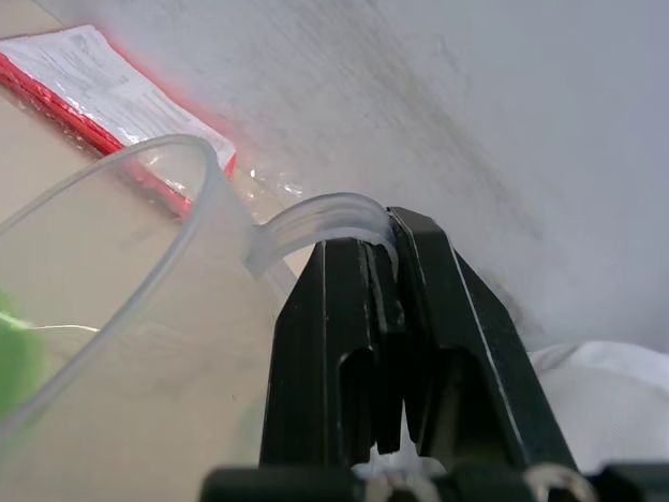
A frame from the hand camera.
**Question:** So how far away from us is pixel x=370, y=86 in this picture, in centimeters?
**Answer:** 54.4 centimeters

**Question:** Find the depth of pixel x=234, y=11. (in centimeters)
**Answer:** 49.0 centimeters

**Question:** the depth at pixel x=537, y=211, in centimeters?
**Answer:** 65.8 centimeters

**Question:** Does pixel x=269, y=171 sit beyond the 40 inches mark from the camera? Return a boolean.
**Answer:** False

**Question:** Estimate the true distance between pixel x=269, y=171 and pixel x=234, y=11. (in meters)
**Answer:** 0.201 meters

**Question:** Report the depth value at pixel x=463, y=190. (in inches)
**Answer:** 24.8 inches

